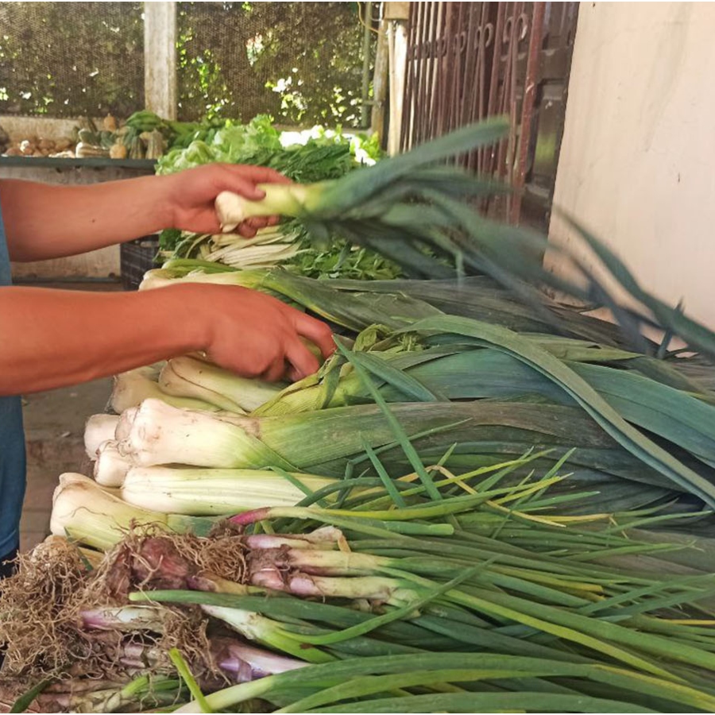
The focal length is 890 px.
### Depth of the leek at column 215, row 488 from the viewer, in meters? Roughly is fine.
Approximately 0.68 m

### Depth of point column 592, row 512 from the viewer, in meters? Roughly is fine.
Approximately 0.67 m

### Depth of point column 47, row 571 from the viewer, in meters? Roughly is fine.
Approximately 0.57 m

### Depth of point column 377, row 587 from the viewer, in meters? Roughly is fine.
Approximately 0.55 m

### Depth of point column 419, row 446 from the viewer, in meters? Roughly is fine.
Approximately 0.69 m

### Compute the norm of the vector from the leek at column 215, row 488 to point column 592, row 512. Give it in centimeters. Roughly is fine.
Approximately 29 cm

